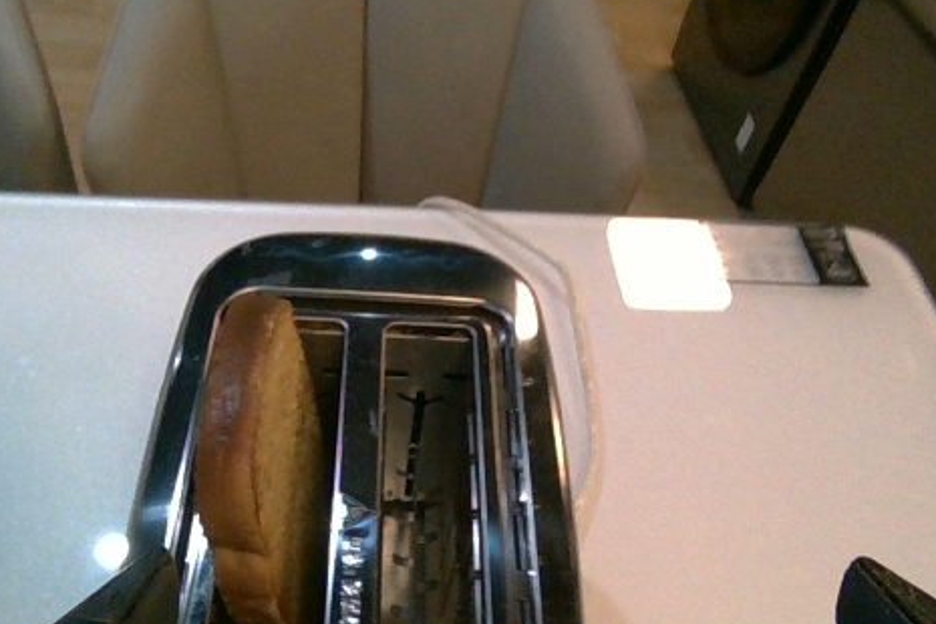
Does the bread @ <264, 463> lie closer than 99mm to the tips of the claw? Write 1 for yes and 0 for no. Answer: 0
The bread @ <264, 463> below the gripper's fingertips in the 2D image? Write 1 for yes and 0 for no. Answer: 0
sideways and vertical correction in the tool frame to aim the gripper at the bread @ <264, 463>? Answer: 65mm to the left, then 77mm down
